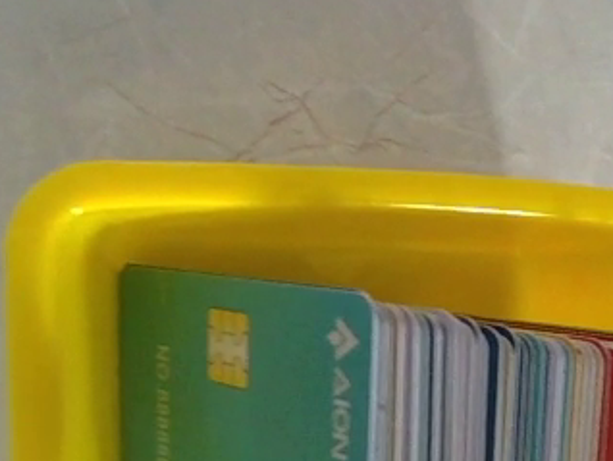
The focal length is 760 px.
Which is further into the scene, the surface at (297, 336) or the yellow tray at (346, 222)?
a. the surface at (297, 336)
b. the yellow tray at (346, 222)
Answer: b
Compute the norm of the vector from the yellow tray at (346, 222) to the surface at (295, 6).
a. 2.3 centimetres
b. 3.8 centimetres
c. 1.5 centimetres
d. 0.9 centimetres
Answer: b
What's the length of the vector from the surface at (569, 226) to the surface at (425, 124)?
a. 7.2 centimetres
b. 3.4 centimetres
c. 5.0 centimetres
d. 2.3 centimetres
Answer: b
Give me the range from the camera to the surface at (49, 107).
a. 13.2 centimetres
b. 19.4 centimetres
Answer: a
